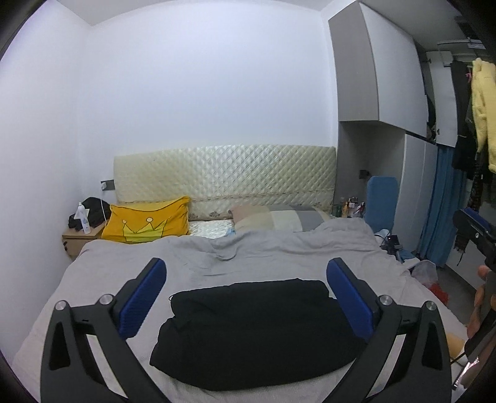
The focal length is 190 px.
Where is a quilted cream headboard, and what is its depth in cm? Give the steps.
Location: (221, 178)
Edges: (223, 146), (228, 217)
Size in pixels = √((228 - 223)² + (217 - 146)²) = 71 px
Actual size ≈ 48.6 cm
Distance = focal length × actual size / size in pixels = 190 × 48.6 / 71 = 130.1 cm
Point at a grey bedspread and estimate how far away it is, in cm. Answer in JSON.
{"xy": [197, 262], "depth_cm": 76.8}
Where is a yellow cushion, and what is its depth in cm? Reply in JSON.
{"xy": [135, 223], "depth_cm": 101.4}
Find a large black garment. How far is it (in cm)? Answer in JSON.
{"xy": [241, 335], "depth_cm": 38.3}
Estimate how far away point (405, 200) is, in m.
1.121
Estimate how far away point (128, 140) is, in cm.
112.4
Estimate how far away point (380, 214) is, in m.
1.110
